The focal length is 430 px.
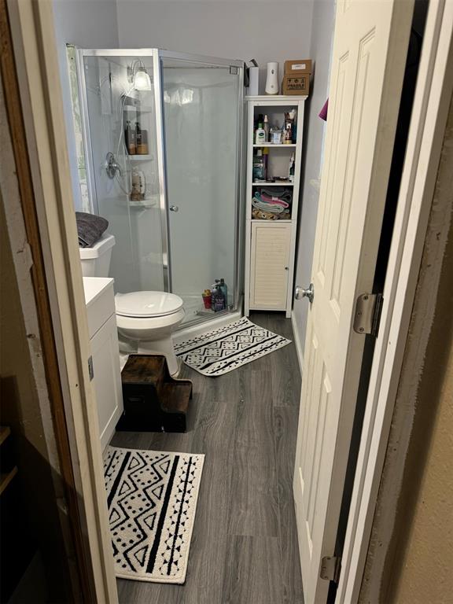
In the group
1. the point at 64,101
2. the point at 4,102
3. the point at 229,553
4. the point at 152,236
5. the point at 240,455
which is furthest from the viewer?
the point at 152,236

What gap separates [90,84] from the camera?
2670 millimetres

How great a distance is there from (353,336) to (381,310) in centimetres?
9

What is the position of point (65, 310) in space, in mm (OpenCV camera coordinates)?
(-324, 17, 863)

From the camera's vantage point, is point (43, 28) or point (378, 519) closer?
point (43, 28)

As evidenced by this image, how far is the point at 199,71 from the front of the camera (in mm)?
2998

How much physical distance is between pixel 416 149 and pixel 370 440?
59 centimetres

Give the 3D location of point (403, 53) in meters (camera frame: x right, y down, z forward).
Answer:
(0.31, -0.43, 0.74)

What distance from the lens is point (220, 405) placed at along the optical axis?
7.90ft

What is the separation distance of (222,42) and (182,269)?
5.97 feet

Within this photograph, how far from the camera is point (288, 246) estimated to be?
3389 millimetres

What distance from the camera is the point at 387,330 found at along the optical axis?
0.83 meters

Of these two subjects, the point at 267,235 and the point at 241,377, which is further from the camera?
the point at 267,235

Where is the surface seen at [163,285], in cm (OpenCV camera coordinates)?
(-46, -12, 311)

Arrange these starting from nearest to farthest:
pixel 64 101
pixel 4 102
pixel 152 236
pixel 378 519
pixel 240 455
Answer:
pixel 4 102 → pixel 378 519 → pixel 240 455 → pixel 64 101 → pixel 152 236

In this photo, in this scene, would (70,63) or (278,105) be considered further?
(278,105)

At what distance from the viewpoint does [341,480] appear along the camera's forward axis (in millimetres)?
1068

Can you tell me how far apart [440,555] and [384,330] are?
394 millimetres

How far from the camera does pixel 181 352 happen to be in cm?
300

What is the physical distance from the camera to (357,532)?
0.99m

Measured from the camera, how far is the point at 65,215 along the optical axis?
2.73 ft

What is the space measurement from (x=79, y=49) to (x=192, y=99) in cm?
83

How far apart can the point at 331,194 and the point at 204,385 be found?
5.36 feet
